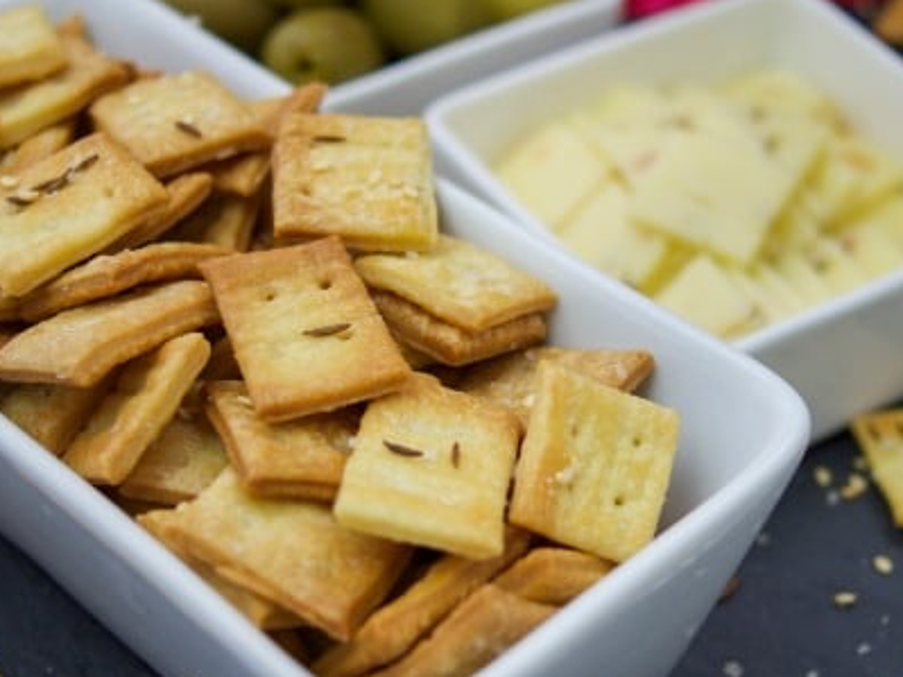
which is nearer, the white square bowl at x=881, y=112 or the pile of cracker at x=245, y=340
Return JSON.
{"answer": "pile of cracker"}
